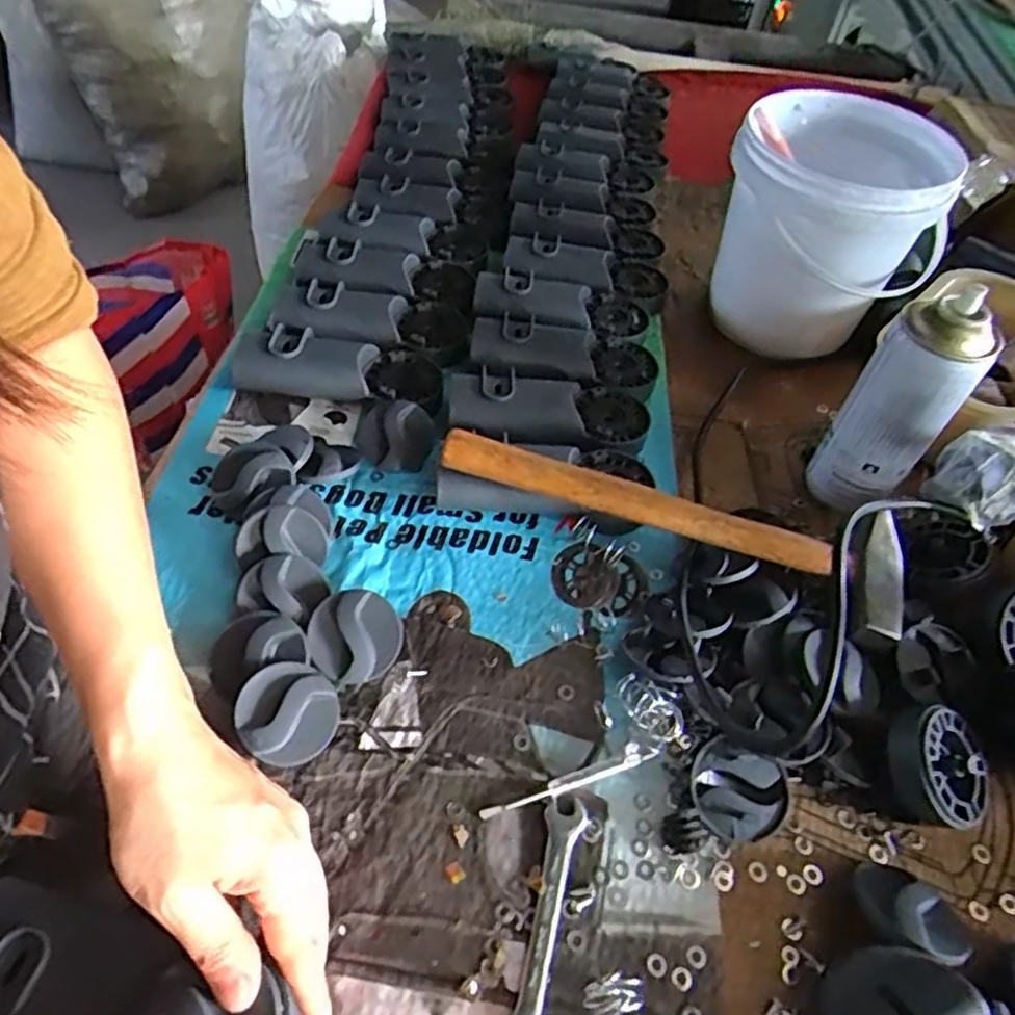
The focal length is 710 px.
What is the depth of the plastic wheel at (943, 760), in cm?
41.1
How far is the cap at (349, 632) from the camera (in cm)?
44.2
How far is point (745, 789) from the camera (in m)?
0.39
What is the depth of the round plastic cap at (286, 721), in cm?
41.1
